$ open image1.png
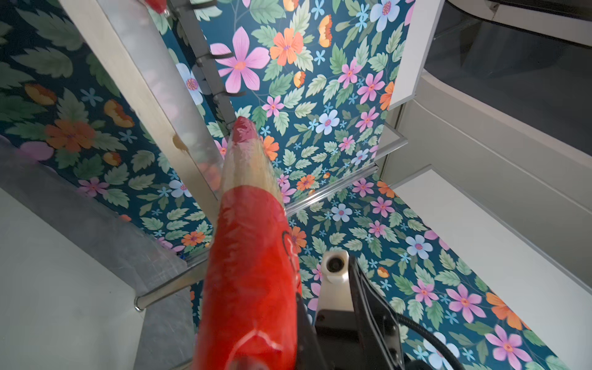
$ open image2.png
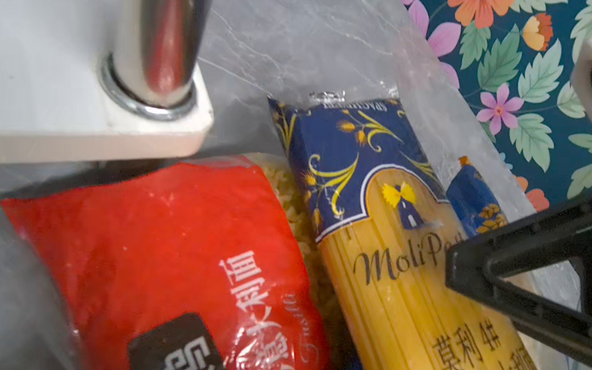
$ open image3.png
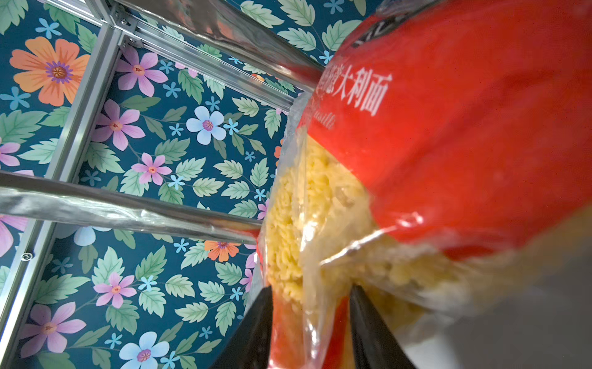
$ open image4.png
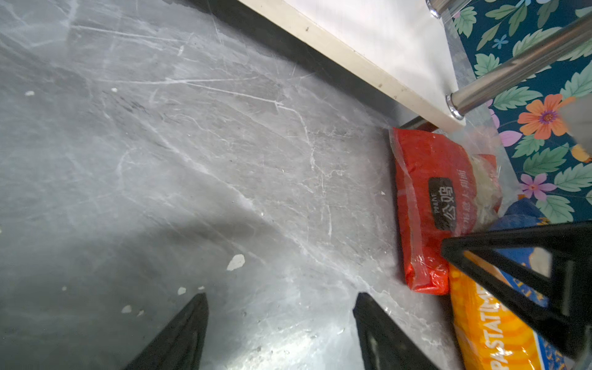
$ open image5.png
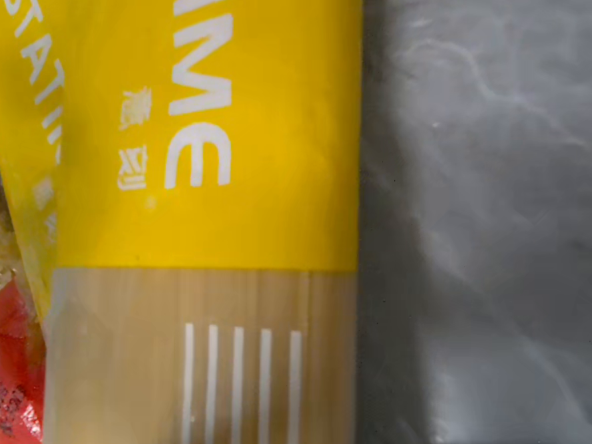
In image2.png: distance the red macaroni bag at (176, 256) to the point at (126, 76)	5.8 centimeters
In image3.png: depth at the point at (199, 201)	50.9 centimeters
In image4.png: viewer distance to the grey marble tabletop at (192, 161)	15.0 centimeters
